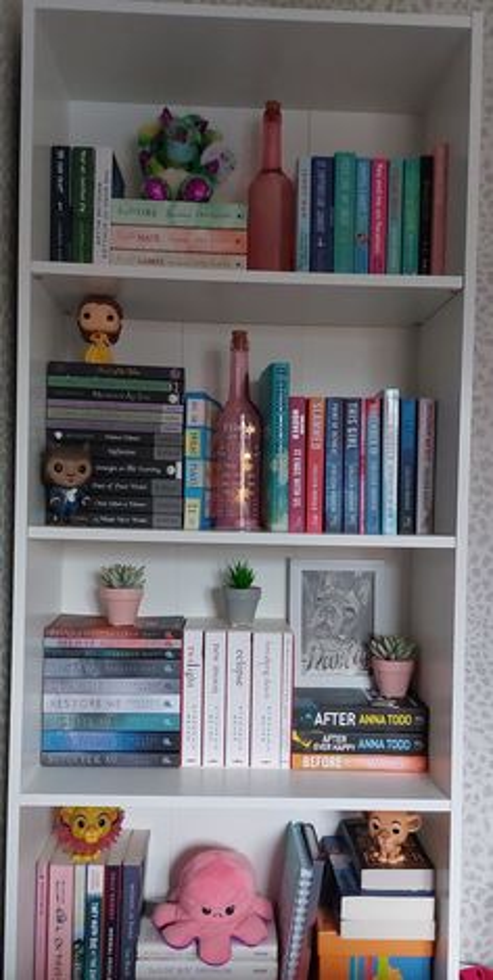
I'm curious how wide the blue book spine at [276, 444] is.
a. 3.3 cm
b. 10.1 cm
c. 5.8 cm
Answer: a
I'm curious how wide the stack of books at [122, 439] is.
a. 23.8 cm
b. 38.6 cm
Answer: a
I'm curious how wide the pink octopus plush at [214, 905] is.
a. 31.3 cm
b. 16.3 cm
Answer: b
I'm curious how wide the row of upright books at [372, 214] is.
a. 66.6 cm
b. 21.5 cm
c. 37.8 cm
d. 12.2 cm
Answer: b
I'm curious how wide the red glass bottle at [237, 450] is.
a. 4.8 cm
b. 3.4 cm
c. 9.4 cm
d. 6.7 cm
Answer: d
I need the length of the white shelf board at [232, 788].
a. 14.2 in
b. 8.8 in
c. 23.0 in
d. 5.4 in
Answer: c
